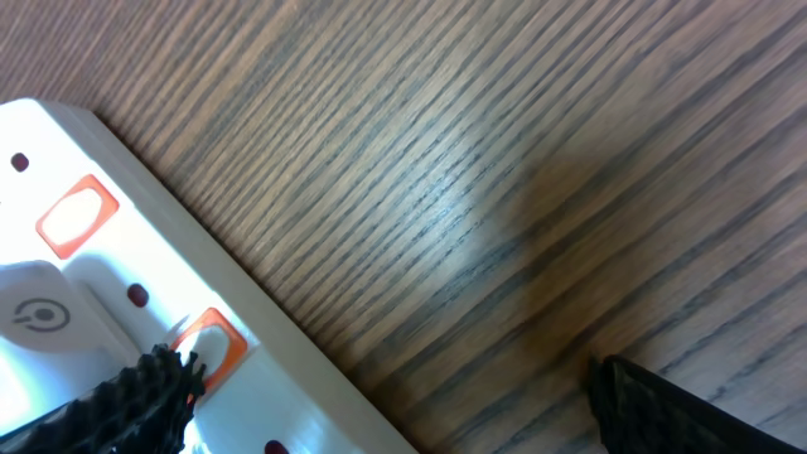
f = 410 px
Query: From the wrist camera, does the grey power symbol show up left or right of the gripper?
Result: Left
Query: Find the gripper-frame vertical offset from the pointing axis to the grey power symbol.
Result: Up by 17 millimeters
